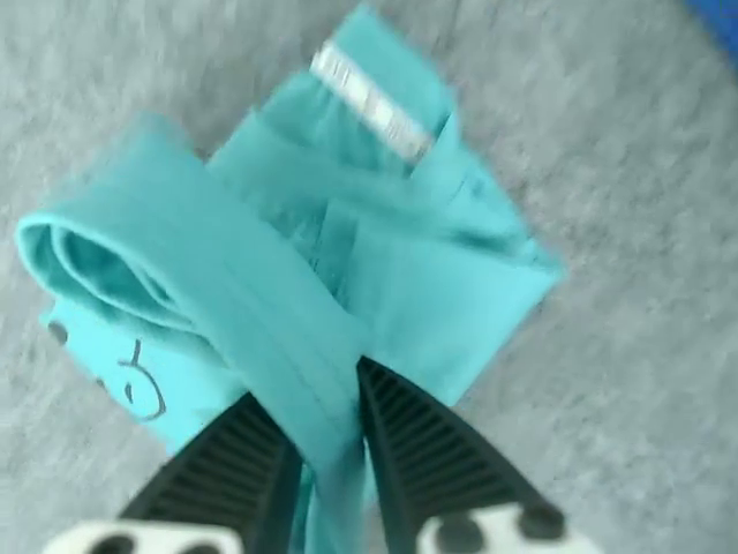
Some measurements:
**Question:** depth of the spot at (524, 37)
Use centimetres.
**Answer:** roughly 20.8 centimetres

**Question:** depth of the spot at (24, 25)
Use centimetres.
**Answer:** roughly 22.7 centimetres

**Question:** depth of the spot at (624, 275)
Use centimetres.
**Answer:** roughly 20.9 centimetres

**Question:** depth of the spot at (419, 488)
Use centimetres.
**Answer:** roughly 8.8 centimetres

